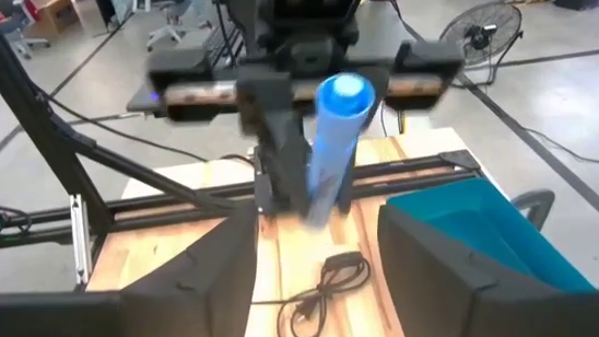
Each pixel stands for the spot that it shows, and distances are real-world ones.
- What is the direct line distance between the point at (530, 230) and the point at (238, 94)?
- The distance of the point at (530, 230) from the point at (238, 94) is about 52.1 centimeters.
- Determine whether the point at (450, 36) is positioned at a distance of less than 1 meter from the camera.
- No
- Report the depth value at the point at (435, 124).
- Along the camera's viewing axis, the point at (435, 124) is 243.0 centimeters out.
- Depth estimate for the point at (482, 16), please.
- The point at (482, 16) lies at roughly 264.7 centimeters from the camera.
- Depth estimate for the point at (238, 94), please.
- The point at (238, 94) appears at a camera distance of 19.7 centimeters.
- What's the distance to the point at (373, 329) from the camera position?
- The distance from the camera to the point at (373, 329) is 50.3 centimeters.
